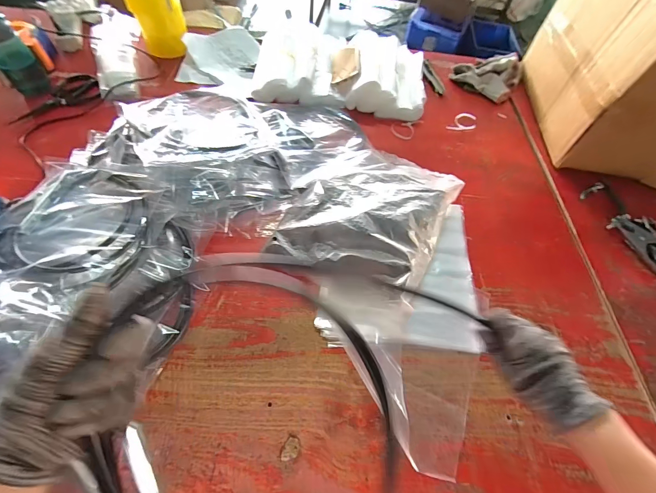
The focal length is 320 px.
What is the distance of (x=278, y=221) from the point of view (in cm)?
59.3

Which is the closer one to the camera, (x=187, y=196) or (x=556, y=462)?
(x=556, y=462)

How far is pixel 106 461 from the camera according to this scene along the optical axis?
0.750 ft

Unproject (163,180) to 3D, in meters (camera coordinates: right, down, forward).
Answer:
(-0.286, -0.115, 0.549)

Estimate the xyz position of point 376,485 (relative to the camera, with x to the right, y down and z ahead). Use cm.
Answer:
(6.3, 30.8, 40.7)

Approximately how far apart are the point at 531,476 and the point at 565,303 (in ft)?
0.964

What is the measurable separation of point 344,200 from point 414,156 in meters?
0.283

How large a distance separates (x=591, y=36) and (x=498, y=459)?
0.872 meters

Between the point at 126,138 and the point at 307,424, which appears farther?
the point at 126,138

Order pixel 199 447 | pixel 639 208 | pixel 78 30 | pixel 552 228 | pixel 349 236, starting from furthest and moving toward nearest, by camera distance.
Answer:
pixel 78 30 → pixel 639 208 → pixel 552 228 → pixel 349 236 → pixel 199 447

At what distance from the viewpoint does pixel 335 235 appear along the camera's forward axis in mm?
545

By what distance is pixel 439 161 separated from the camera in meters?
0.761

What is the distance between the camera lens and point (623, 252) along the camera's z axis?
632 millimetres

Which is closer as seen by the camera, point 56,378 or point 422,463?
point 56,378

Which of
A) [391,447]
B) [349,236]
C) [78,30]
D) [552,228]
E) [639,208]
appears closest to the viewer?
[391,447]

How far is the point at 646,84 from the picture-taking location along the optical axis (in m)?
0.805

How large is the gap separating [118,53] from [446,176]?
83.3 cm

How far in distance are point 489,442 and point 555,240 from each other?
415mm

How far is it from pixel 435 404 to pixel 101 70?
3.284 feet

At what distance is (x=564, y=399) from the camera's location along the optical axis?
1.013 ft

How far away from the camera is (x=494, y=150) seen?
0.766 meters

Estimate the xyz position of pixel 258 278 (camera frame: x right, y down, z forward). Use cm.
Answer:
(-11.9, 5.5, 54.4)

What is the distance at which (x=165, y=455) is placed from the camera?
15.76 inches
